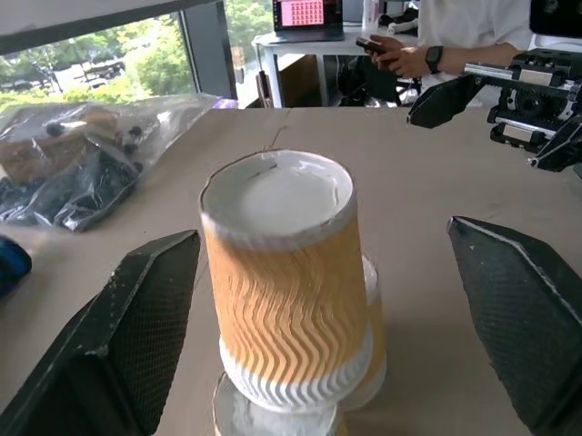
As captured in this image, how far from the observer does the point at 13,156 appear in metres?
0.436

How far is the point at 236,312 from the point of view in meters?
0.125

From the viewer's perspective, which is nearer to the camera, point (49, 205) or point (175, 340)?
point (175, 340)

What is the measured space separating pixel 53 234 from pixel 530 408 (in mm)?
464

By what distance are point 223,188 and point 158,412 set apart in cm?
7.7

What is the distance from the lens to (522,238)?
0.252 ft

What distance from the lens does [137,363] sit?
0.064m

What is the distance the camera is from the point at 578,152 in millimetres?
187

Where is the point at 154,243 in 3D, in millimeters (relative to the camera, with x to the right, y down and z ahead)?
(-32, 6, 84)

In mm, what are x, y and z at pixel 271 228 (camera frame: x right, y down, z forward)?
(-6, 3, 110)

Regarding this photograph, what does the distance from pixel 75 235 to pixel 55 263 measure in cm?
4.5

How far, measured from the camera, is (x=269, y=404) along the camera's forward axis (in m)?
0.139

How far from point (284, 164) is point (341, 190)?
30 millimetres

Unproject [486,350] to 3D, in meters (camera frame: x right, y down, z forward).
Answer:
(0.046, 0.031, 0.083)

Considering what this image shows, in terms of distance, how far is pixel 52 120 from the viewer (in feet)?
1.504

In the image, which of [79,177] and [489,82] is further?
[79,177]

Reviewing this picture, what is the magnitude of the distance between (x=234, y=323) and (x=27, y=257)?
1.084 ft

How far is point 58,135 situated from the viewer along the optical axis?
44.6 centimetres

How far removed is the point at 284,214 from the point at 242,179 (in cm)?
2.8

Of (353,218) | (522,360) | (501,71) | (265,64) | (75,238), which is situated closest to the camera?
(522,360)

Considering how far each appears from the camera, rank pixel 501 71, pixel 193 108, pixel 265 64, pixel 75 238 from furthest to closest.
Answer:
pixel 265 64 → pixel 193 108 → pixel 75 238 → pixel 501 71

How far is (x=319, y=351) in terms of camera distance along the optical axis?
12.8 cm

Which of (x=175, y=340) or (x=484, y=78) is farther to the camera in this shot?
(x=484, y=78)
